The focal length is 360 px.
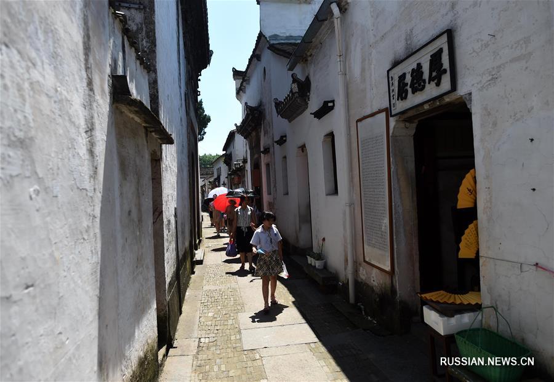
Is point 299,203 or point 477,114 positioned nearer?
point 477,114

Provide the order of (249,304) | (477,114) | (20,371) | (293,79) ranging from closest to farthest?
1. (20,371)
2. (477,114)
3. (249,304)
4. (293,79)

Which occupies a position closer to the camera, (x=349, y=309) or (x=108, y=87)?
(x=108, y=87)

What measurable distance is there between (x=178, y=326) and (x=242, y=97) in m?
18.1

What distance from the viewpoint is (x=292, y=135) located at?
1081 cm

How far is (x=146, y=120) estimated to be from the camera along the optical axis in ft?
12.3

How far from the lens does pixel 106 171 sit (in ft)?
9.12

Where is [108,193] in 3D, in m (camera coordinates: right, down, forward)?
(-1.31, 0.02, 2.78)

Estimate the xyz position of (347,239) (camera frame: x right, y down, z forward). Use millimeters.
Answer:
(1345, 928, 6848)

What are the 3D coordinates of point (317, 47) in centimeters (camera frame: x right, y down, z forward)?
(93, -333, 830)

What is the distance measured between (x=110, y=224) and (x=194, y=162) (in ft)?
43.5

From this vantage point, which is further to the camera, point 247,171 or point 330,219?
point 247,171

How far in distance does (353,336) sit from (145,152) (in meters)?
4.08

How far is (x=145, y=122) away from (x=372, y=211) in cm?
384

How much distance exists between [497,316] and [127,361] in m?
3.48

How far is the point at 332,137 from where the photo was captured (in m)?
8.08

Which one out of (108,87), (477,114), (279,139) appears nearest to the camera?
(108,87)

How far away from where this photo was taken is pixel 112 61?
117 inches

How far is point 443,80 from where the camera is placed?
4.11 metres

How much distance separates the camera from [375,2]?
5.62 metres

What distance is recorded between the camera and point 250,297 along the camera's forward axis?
304 inches

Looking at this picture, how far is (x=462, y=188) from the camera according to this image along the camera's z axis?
4051 millimetres

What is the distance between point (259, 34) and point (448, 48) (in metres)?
11.5
